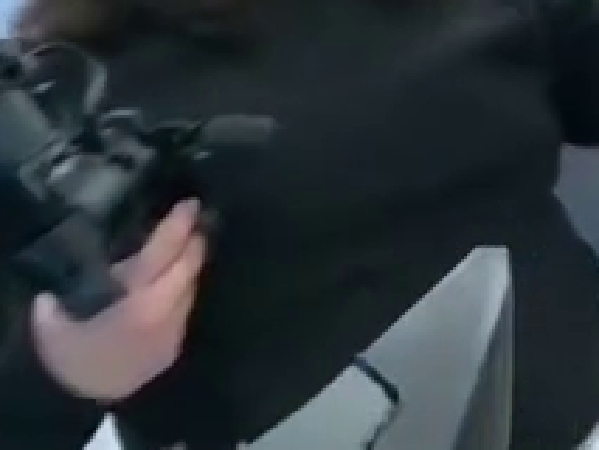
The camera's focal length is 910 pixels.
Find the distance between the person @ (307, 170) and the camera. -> ~0.57 meters
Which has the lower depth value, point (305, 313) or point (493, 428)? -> Point (493, 428)
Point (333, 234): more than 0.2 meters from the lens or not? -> Yes
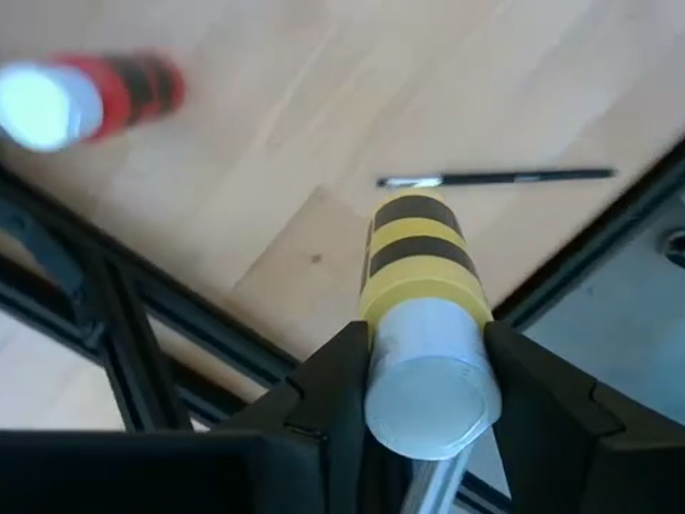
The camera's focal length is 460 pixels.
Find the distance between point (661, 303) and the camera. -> ~1.21 meters
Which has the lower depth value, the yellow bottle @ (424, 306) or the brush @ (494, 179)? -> The yellow bottle
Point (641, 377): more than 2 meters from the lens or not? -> No
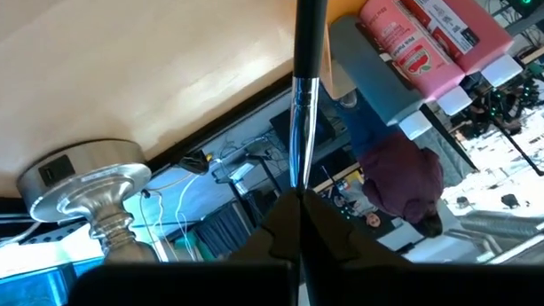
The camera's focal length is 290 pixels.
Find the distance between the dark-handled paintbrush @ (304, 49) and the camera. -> ~0.08 meters
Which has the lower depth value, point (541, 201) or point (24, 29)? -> Point (24, 29)
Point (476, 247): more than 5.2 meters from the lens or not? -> No
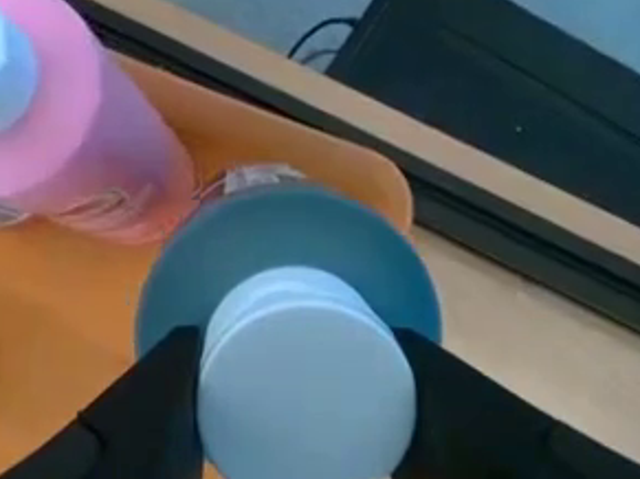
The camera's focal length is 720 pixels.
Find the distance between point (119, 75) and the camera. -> ~0.17 meters
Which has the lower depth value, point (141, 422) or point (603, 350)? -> Point (141, 422)
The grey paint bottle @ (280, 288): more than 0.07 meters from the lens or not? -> Yes
